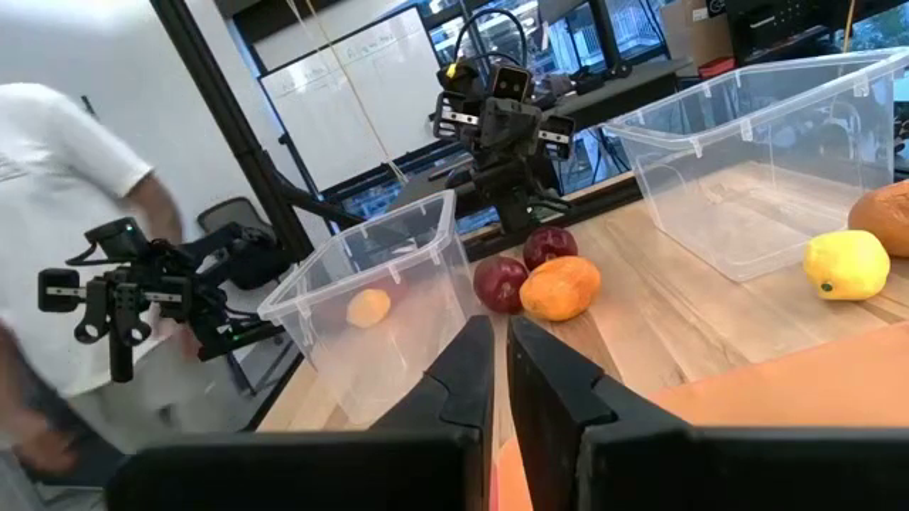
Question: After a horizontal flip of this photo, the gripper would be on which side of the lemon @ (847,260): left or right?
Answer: right

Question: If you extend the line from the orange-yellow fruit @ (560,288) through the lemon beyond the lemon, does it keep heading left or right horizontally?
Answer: right

